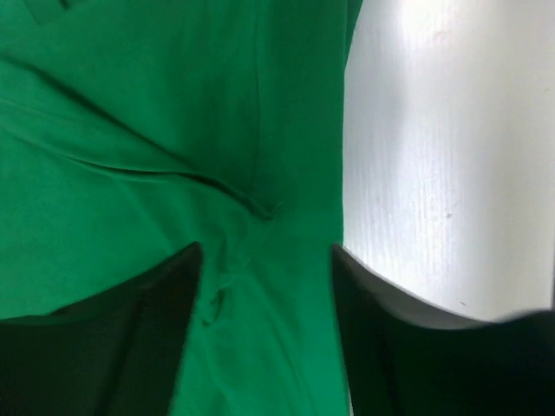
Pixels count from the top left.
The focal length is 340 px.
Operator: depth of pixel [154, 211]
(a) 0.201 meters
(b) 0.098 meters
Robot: a
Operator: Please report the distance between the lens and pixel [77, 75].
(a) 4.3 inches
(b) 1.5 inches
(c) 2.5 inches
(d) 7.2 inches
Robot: d
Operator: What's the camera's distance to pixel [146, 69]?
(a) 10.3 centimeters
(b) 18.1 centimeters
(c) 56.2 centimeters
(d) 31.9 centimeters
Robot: b
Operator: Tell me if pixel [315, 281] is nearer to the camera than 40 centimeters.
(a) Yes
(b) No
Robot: a
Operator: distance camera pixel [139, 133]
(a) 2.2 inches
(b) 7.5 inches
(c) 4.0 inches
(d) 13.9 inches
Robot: b
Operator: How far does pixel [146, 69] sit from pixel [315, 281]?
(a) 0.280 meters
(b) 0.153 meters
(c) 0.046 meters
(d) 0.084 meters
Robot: b
